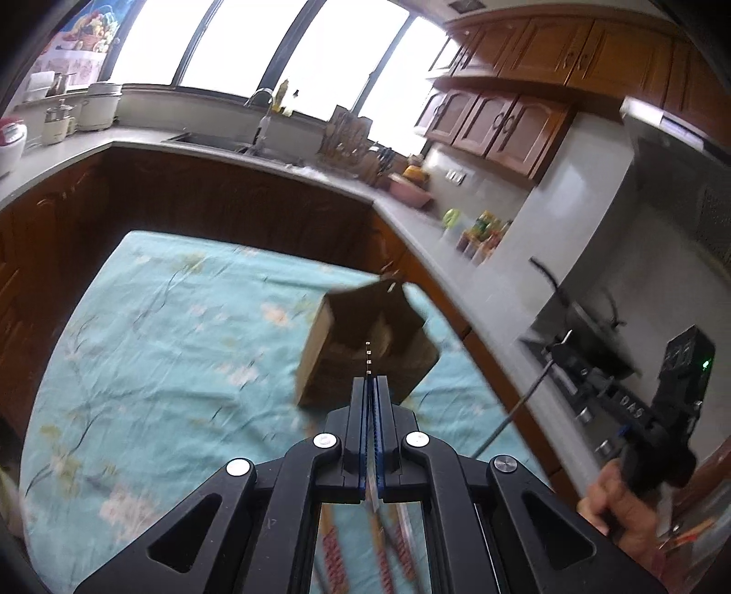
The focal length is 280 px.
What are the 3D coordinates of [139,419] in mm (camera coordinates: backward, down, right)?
(-248, 127, -279)

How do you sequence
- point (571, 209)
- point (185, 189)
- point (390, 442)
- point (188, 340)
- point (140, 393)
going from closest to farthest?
point (390, 442) < point (140, 393) < point (188, 340) < point (571, 209) < point (185, 189)

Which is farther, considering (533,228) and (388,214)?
(388,214)

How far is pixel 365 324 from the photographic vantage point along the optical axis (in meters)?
0.394

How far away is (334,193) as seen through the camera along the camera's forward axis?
139.8 cm

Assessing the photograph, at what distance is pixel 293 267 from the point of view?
2.171 ft

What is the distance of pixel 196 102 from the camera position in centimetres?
116.9

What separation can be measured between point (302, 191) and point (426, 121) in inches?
44.75

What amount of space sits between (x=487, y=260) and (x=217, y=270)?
1.169m

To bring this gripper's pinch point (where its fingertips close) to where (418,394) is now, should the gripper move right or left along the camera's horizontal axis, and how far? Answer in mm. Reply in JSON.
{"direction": "right", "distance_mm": 95}

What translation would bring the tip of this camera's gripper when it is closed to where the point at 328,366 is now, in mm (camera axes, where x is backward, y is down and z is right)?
(-211, 27, -47)

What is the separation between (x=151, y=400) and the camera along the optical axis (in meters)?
0.275

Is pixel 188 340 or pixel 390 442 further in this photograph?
pixel 188 340

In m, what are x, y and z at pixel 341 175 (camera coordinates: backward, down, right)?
(-1.688, -0.898, -0.165)

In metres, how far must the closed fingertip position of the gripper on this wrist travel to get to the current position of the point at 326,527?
0.258

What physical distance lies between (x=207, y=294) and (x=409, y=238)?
2.941 ft

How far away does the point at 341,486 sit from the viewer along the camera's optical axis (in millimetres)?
65

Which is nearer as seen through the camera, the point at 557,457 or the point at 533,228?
the point at 557,457

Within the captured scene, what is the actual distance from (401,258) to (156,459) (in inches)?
45.02

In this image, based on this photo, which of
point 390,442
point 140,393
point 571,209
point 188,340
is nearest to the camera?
point 390,442

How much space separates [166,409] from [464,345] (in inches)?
29.25

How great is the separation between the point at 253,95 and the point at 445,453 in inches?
78.21

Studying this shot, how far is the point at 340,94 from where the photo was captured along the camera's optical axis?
1.543 m

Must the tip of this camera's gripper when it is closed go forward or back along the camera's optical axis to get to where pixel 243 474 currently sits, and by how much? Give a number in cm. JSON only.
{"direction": "back", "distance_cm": 7.0}

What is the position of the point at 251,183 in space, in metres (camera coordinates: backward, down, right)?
(-1.225, -0.648, -0.576)

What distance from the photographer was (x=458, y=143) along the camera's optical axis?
54.47 inches

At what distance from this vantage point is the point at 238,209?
1.290 metres
